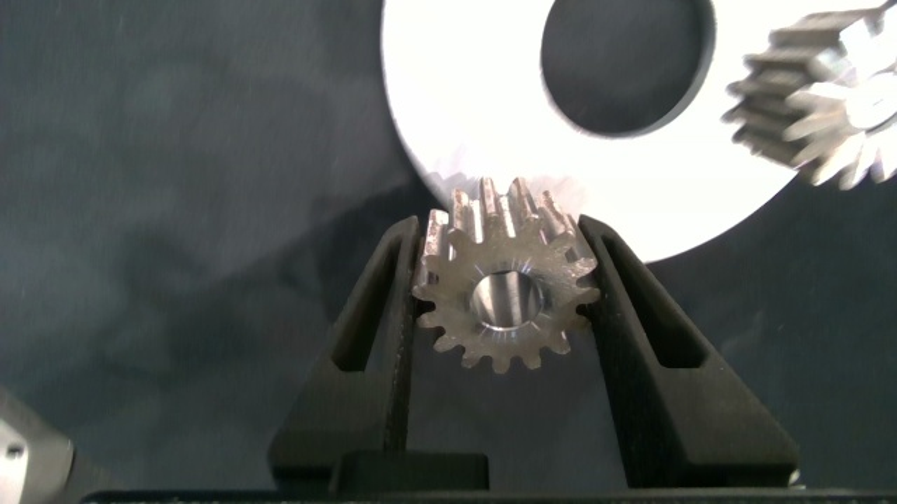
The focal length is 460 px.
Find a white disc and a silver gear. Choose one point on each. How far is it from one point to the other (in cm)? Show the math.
White disc: pixel (667, 182), depth ≈ 14.4 cm
Silver gear: pixel (509, 261), depth ≈ 9.6 cm
Difference across the image ≈ 6.1 cm
Depth difference = 14.4 - 9.6 = 4.8 cm
Distance = sqrt(difference across the image^2 + depth difference^2) = sqrt(6.1^2 + 4.8^2) = 7.8 cm
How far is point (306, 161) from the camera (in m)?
0.147
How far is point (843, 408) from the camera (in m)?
0.190
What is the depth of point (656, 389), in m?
0.072
